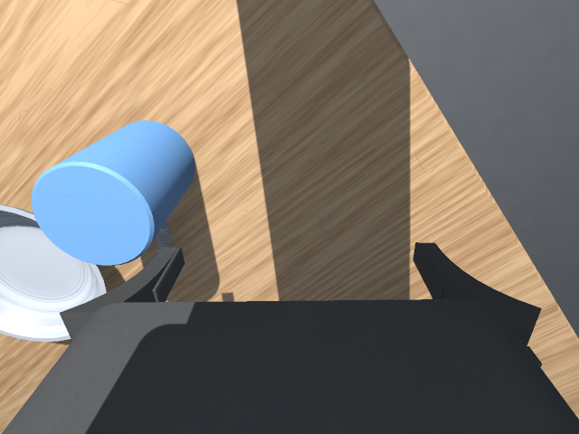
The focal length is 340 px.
1. how much sideways and how much vertical for the gripper to target the cylinder
Left: 61 mm, up: 26 mm.
2. What is the up/down distance the TCP must travel in the tool frame to align with the bowl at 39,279?
Down: 56 mm.
3. Estimate the distance between the camera and the bowl.
203 mm.
4. Along the line the hand is pointing, how far ahead of the fingertips does the spot at 27,52 lie?
54 mm.
5. Tell me whether the bowl is left or right of the end effector.
Left.
6. Please give the horizontal and the vertical move that line up the jaws with the spot at 13,391.
Left: 218 mm, down: 169 mm.
